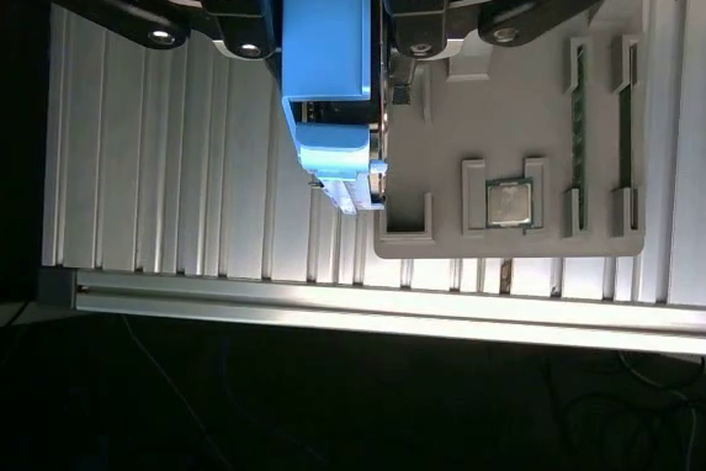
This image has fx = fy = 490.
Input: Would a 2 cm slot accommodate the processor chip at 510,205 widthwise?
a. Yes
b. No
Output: b.
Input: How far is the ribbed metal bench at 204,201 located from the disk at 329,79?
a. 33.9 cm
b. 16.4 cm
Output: a.
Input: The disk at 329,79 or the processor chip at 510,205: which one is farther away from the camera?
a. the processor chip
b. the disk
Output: a.
